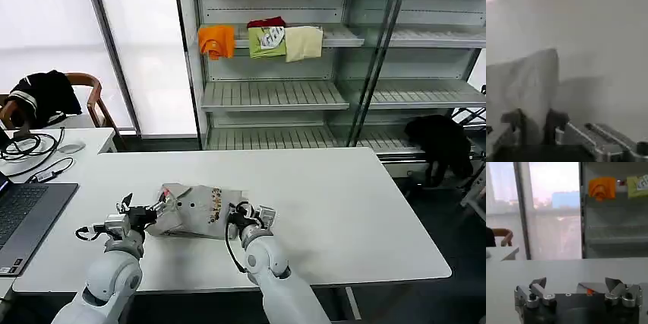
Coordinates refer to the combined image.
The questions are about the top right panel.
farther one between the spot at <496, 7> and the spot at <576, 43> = The spot at <496, 7>.
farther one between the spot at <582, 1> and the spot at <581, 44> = The spot at <582, 1>.
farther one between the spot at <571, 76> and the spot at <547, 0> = The spot at <547, 0>.
